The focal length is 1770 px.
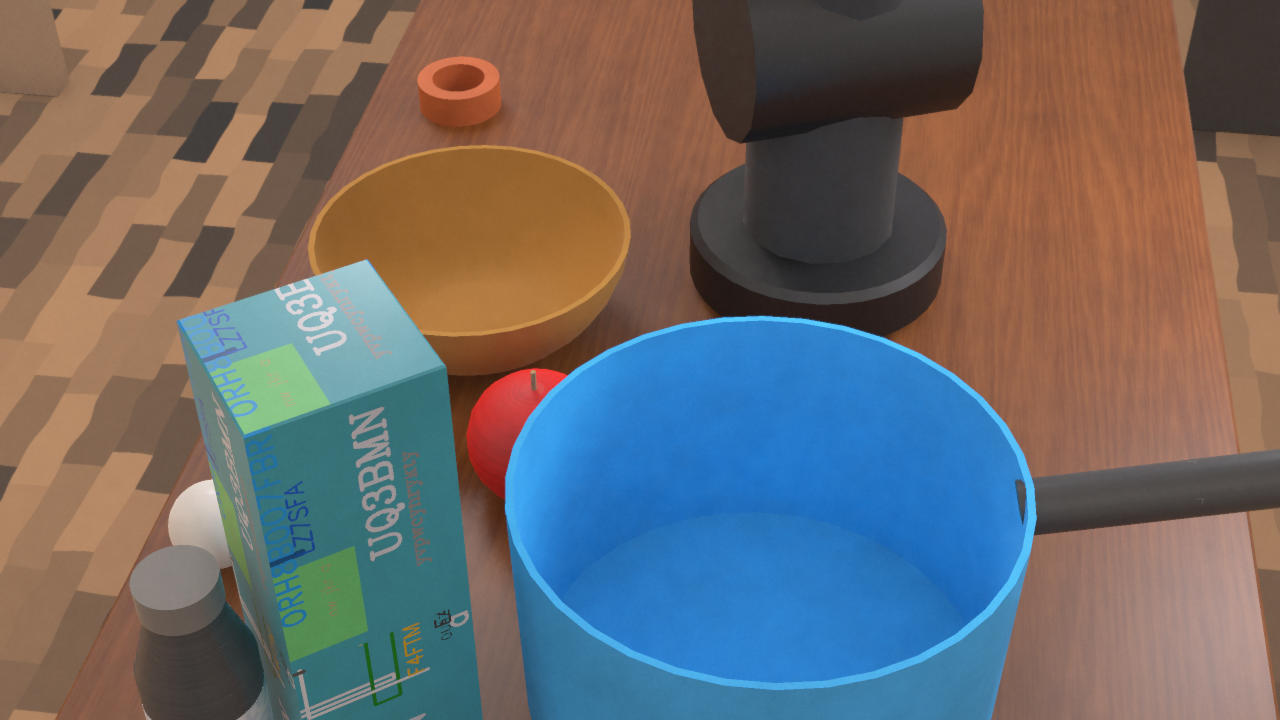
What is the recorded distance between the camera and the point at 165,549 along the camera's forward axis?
610 millimetres

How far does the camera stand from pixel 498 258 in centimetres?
95.5

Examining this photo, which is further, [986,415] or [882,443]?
[882,443]

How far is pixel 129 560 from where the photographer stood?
1994mm

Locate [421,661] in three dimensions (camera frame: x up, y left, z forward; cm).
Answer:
(-10.9, 7.9, 64.1)

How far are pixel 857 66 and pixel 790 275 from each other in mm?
125

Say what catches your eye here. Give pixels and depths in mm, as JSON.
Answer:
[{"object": "bowl", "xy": [482, 249], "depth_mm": 957}, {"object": "bottle", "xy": [193, 642], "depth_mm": 602}]

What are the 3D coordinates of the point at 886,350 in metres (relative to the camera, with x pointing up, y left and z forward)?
(0.004, -0.102, 0.732)

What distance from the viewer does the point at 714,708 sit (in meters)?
0.604

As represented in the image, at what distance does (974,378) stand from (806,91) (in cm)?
17.7

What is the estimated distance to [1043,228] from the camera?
0.986 metres

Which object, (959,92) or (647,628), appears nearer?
(647,628)

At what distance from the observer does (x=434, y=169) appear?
948mm

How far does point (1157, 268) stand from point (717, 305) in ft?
0.799

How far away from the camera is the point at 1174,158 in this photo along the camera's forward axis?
1.038 meters

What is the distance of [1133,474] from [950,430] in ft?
0.288

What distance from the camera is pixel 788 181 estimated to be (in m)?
0.879

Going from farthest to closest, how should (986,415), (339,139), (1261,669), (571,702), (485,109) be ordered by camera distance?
(339,139)
(485,109)
(1261,669)
(986,415)
(571,702)
